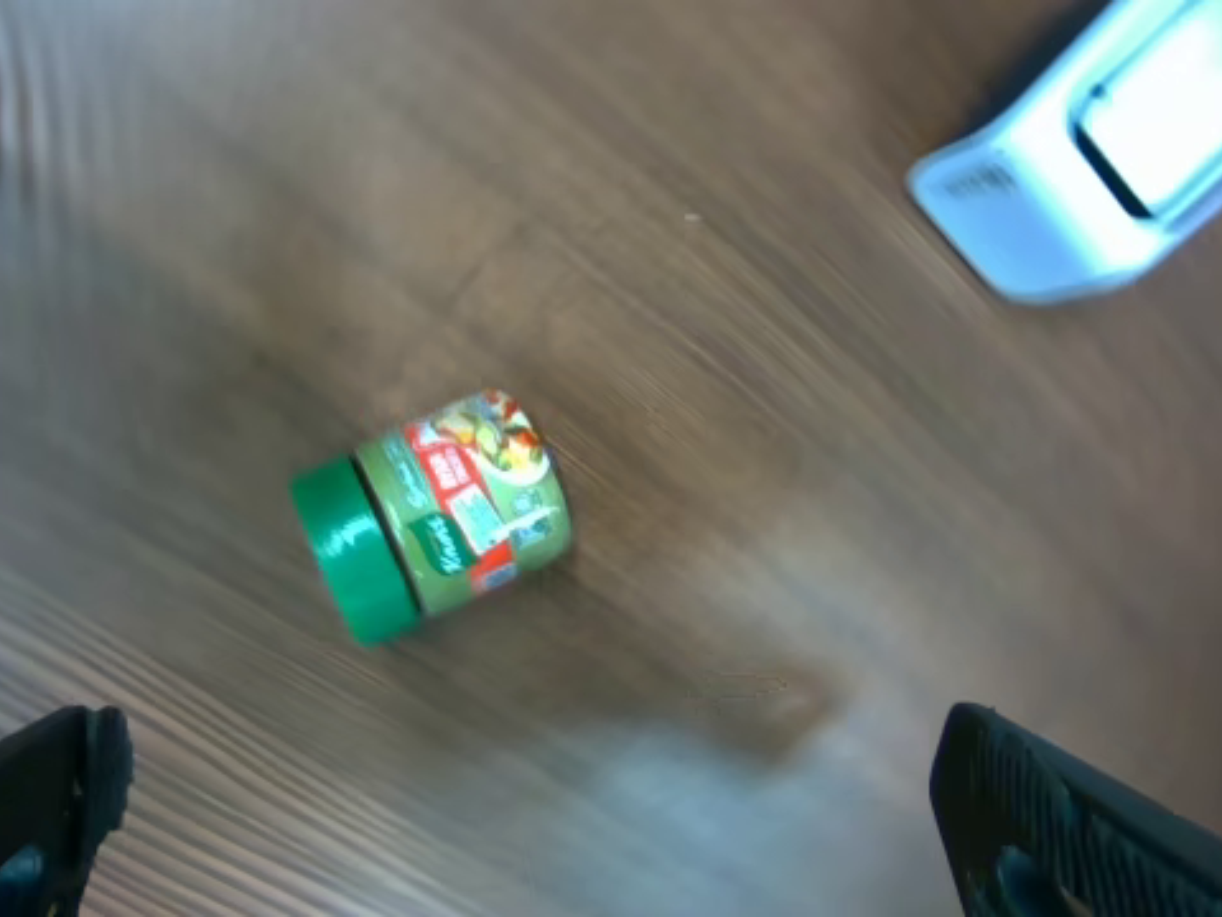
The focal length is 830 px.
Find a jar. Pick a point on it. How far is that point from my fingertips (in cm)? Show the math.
Where the fingertips would meet: at (514, 752), depth: about 9.5 cm
Jar: at (434, 513), depth: about 26.5 cm
Ahead = object depth - fingertip depth = 26.5 - 9.5 = 17.0 cm
Right of the fingertips: about -2.8 cm
Down from the fingertips: about -1.7 cm
Distance = sqrt(ahead^2 + right^2 + down^2) = sqrt(17.0^2 + (-2.8)^2 + (-1.7)^2) = 17.3 cm
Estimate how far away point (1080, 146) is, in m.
0.317
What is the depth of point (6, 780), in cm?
7.7
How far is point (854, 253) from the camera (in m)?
0.370
